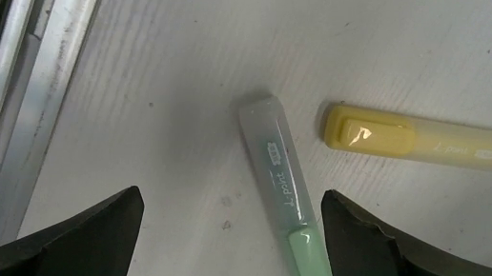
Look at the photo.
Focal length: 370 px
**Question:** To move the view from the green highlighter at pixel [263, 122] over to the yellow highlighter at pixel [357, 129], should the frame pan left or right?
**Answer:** right

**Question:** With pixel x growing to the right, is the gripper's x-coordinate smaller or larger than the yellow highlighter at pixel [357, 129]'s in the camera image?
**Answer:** smaller

